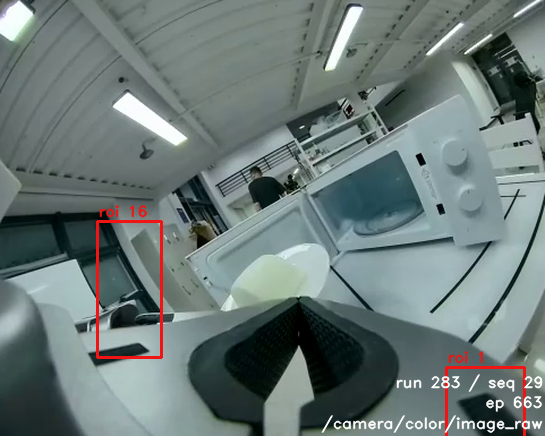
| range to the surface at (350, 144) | 2.91 metres |
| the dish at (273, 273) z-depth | 0.18 metres |
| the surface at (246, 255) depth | 0.40 metres |
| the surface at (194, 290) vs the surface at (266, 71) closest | The surface at (266, 71) |
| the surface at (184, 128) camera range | 2.32 metres |
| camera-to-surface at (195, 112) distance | 2.20 metres |
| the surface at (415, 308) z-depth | 0.19 metres |
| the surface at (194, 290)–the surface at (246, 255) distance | 2.74 metres |
